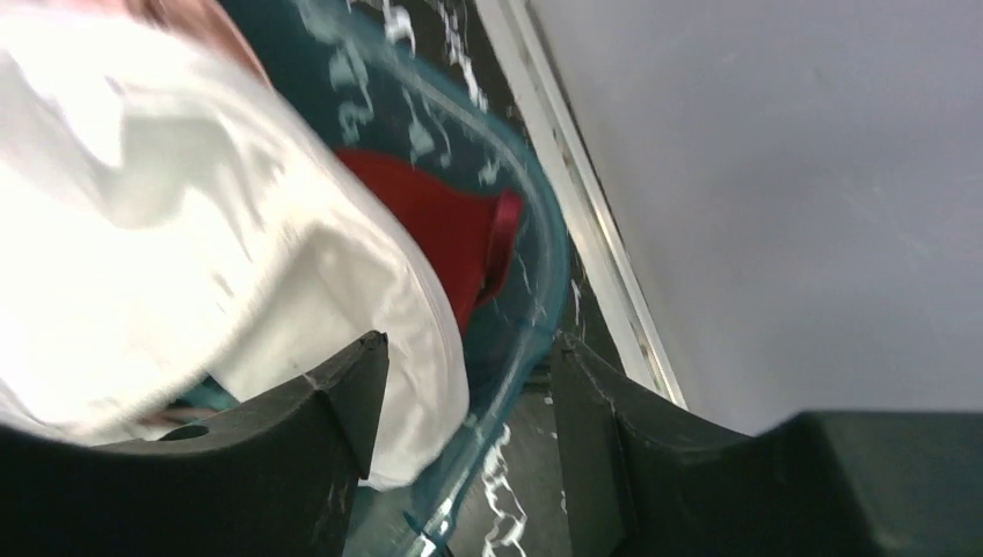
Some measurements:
Q1. relative to the white cloth near 206,252, is the blue basket near 373,99 left or right in the picture?
A1. right

Q2. Looking at the white cloth near 206,252, would the red cloth near 461,226 have to come closer to the camera or go farther from it to end up there?
A2. closer

Q3. Consider the red cloth near 461,226. Is the white cloth near 206,252 to its right or its left in the image?
A3. left

Q4. To get the blue basket near 373,99 over to the white cloth near 206,252, would it have to move closer to the camera or farther from the camera?
A4. closer

Q5. Is the blue basket near 373,99 down or up from the white cloth near 206,252 as it appears in the image?
A5. up

Q6. The red cloth near 461,226 doesn't move. Which direction in the frame, up or down, does the blue basket near 373,99 have to travel to reach it?
A6. down

